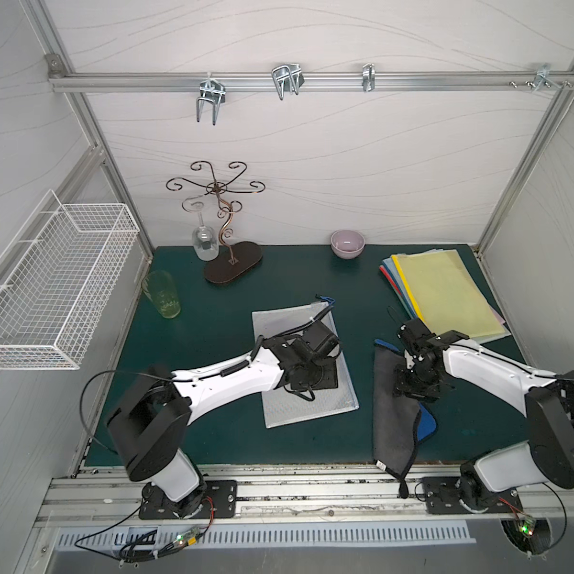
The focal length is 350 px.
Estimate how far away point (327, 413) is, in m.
0.869
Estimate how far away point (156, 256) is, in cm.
124.4
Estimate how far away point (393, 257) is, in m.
1.192
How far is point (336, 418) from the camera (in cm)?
85.9
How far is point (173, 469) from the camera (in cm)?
54.8
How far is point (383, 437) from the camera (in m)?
0.826
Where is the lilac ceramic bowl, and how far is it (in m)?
(346, 245), 1.214 m
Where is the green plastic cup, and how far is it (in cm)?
(160, 288), 100.9 cm
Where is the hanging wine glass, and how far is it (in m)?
(204, 247), 0.995 m
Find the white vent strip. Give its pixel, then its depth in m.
(430, 532), 0.717 m
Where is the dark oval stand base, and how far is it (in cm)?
(234, 262), 118.5 cm
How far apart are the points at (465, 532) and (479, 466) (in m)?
0.185
